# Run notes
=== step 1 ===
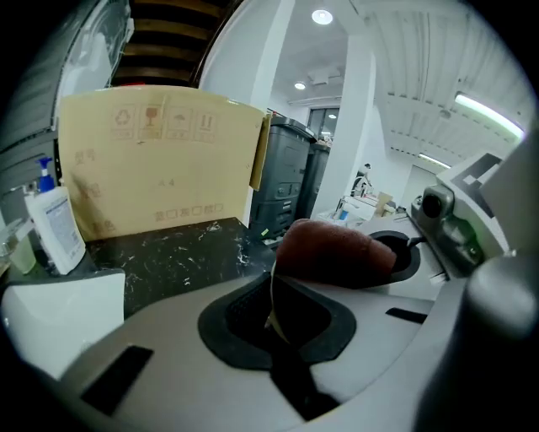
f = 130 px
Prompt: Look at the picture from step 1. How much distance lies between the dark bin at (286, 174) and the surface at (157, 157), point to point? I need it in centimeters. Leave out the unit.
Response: 82.3

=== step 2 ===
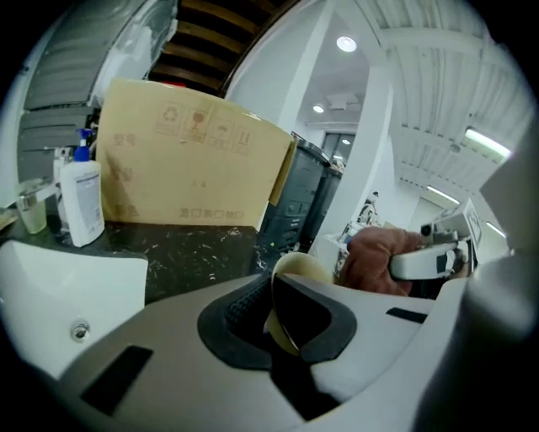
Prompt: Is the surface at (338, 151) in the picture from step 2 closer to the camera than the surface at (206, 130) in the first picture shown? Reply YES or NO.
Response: NO.

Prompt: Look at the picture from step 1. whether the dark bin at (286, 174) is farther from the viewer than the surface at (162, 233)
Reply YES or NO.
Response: YES.

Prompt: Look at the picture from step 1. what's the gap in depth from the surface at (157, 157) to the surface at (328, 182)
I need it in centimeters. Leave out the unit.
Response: 88.3

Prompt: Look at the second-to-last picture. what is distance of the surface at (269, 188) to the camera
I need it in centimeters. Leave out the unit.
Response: 87.1

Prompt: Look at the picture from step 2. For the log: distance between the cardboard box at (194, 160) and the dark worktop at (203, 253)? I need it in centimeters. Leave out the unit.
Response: 21.6

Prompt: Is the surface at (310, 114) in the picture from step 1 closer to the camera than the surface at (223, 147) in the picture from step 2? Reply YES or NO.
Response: NO.

